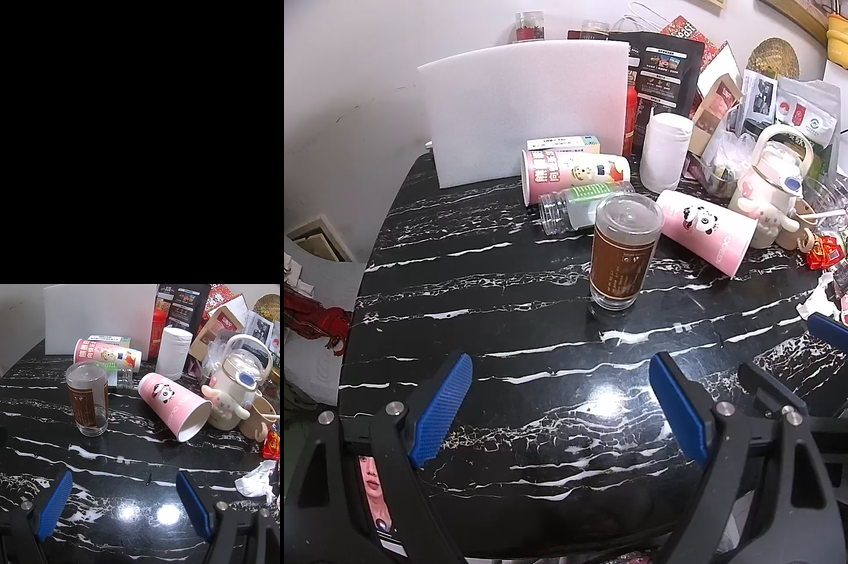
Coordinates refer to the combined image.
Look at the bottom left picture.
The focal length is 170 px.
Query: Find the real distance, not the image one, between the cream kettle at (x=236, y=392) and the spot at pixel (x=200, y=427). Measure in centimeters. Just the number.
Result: 9.8
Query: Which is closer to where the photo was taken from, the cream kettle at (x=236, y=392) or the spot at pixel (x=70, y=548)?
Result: spot at pixel (x=70, y=548)
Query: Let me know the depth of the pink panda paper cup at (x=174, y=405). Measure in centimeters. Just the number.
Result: 26.4
